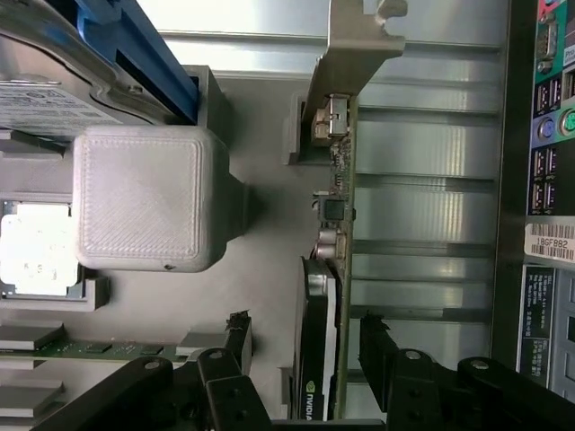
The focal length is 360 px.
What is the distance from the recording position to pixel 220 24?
21.0 centimetres

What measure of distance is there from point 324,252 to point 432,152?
0.375 feet

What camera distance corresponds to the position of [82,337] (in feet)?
0.68

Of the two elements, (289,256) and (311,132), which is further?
(289,256)

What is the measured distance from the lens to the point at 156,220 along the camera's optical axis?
6.7cm

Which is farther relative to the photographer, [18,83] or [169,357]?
[169,357]

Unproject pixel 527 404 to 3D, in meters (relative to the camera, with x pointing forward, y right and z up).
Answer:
(0.079, 0.054, -0.042)

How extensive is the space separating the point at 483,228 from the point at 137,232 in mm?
206

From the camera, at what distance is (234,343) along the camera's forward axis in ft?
0.40

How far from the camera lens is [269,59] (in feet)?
0.69

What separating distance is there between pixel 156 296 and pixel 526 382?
18.2 centimetres

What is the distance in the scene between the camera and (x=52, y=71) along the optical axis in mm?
95

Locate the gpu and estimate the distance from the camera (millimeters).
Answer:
(319, 360), 133 millimeters

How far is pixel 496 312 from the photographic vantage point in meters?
0.20

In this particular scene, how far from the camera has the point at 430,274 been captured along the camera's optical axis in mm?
213

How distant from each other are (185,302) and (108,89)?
0.435 feet

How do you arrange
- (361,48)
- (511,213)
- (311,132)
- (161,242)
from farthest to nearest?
(511,213) → (311,132) → (361,48) → (161,242)

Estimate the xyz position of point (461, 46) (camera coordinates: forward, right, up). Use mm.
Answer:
(208, 104, 104)
